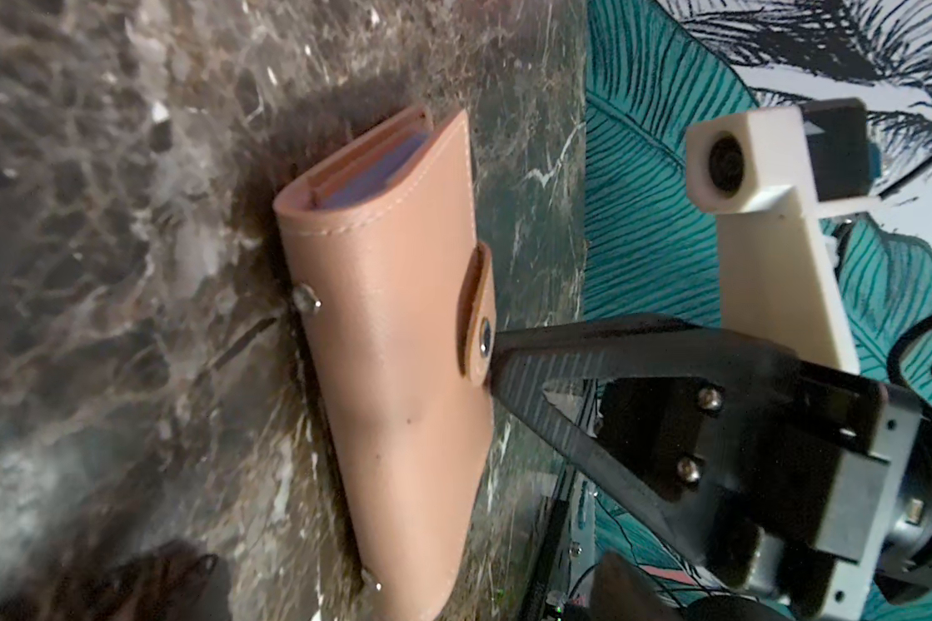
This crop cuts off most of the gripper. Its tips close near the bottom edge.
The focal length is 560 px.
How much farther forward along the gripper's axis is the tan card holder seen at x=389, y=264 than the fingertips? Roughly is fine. Estimated 0.03 metres.
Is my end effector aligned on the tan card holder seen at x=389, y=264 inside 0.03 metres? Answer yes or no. no
